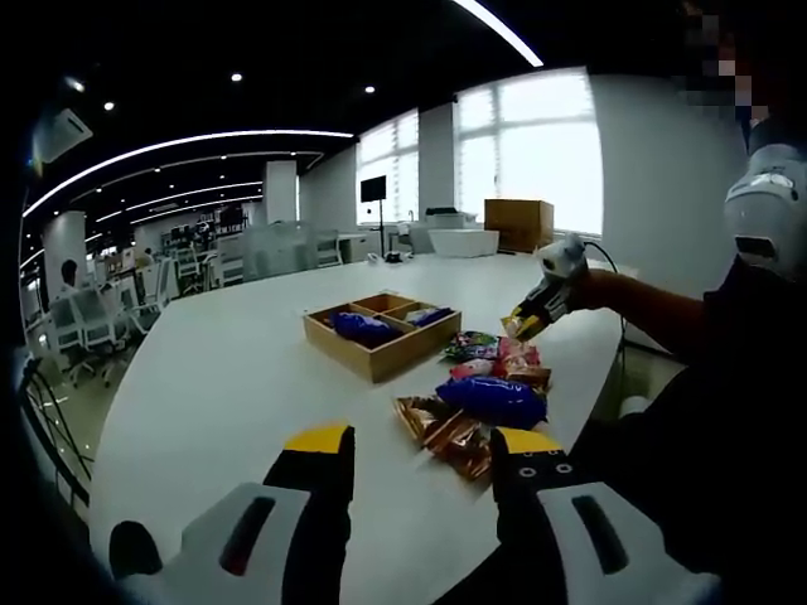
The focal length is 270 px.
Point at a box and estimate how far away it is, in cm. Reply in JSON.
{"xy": [387, 359], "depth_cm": 34.6}
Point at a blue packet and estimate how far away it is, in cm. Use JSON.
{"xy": [497, 402], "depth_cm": 24.3}
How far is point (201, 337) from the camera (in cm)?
44.0
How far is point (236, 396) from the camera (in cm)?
27.9
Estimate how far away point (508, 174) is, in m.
2.42
